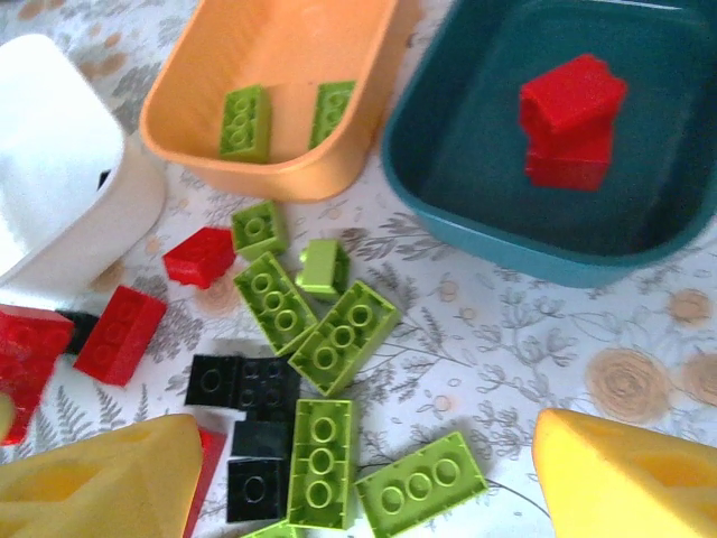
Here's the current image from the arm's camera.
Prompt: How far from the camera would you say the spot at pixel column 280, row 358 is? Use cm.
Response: Approximately 26.1 cm

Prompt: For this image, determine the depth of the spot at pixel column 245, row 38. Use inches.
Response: Approximately 14.9 in

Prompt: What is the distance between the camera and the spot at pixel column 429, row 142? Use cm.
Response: Approximately 28.8 cm

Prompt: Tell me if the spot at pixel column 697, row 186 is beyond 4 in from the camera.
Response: Yes

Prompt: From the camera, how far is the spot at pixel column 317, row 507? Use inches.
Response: Approximately 8.8 in

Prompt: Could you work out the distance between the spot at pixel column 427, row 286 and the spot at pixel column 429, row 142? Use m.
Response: Approximately 0.095 m

